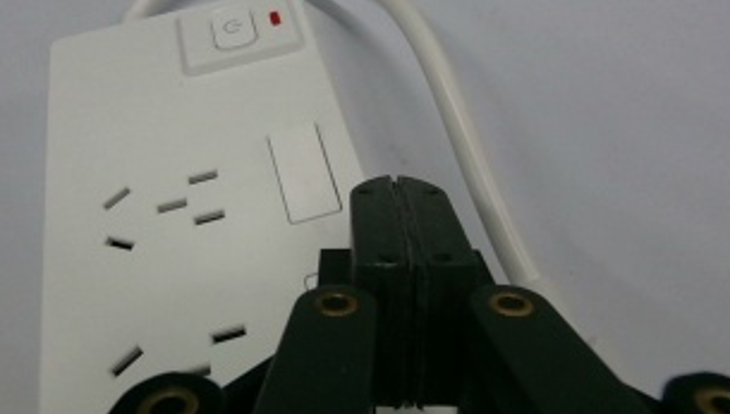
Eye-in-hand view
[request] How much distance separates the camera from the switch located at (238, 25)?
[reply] About 16.1 centimetres.
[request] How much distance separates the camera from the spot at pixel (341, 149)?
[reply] About 14.1 centimetres.
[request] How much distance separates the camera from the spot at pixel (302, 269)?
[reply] About 12.4 centimetres.
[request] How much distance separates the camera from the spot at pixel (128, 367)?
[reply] About 11.4 centimetres.
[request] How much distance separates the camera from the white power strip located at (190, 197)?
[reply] About 13.5 centimetres.
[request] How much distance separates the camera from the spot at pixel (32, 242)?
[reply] About 15.7 centimetres.
